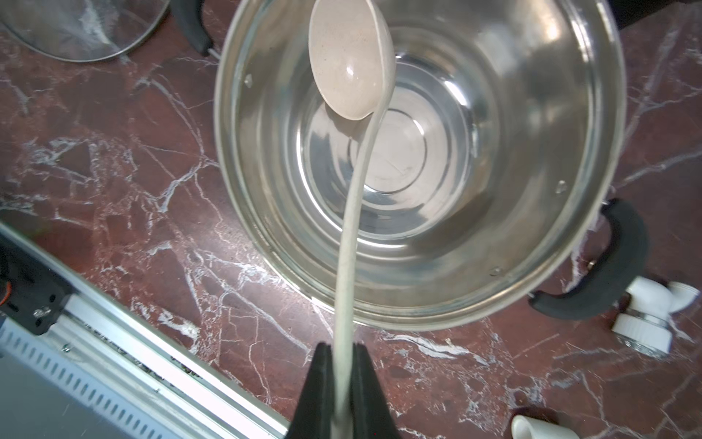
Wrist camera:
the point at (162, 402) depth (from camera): 31.4 centimeters
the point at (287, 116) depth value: 24.2 centimeters
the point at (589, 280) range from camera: 16.3 centimeters
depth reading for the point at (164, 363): 31.0 centimeters
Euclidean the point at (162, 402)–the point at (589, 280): 46.0 centimeters
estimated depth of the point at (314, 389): 7.1 centimeters
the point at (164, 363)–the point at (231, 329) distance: 9.8 centimeters
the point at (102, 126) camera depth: 28.4 centimeters
